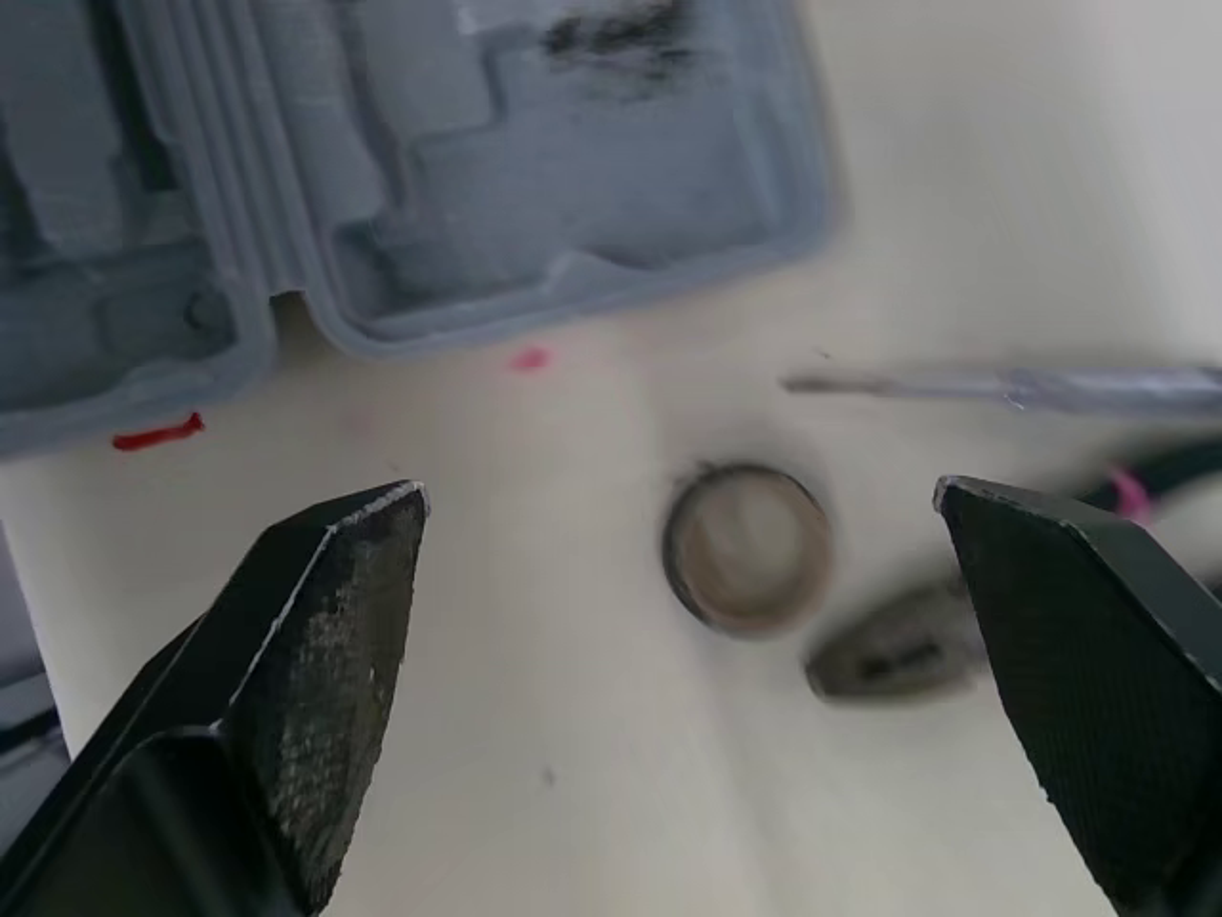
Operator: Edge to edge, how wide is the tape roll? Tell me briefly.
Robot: Just about 4.2 cm.
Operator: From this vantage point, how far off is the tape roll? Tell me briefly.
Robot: Depth: 17.8 cm.
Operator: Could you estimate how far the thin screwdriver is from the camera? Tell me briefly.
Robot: 18.9 cm, roughly.
